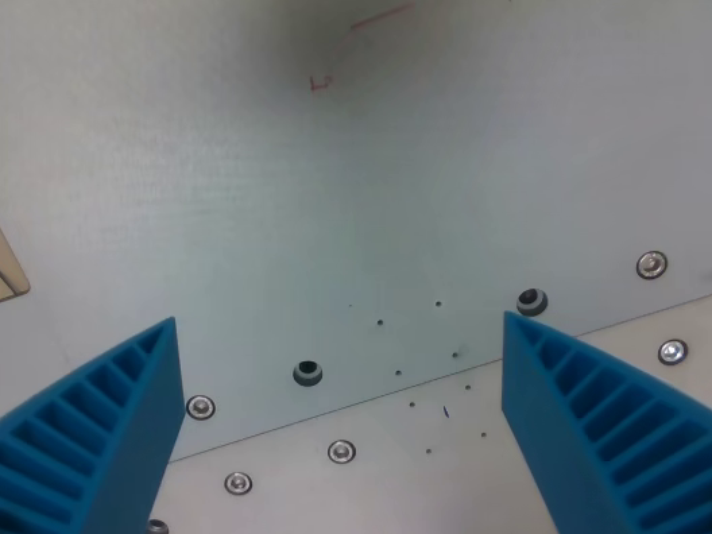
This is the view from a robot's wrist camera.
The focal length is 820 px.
Which is closest to the camera between the spot at pixel (422, 518) and the spot at pixel (277, 139)?
1. the spot at pixel (277, 139)
2. the spot at pixel (422, 518)
Answer: 1
Looking at this photo, what's the depth of the pale metal plate at (302, 173)?
1. 14 in
2. 25 in
Answer: 1
Which of the spot at pixel (312, 511) and the spot at pixel (355, 47) is at the greater distance from the camera?
1. the spot at pixel (312, 511)
2. the spot at pixel (355, 47)
Answer: 1
Is it more than 40 in from the camera to the spot at pixel (62, 300)?
1. No
2. Yes
Answer: 1
From the spot at pixel (355, 47), how far is the spot at pixel (277, 139)?
1. 2 in
2. 4 in
3. 8 in
Answer: 1
What's the camera's distance to the spot at pixel (163, 111)?
1. 8 in
2. 24 in
3. 14 in
4. 5 in
Answer: 3
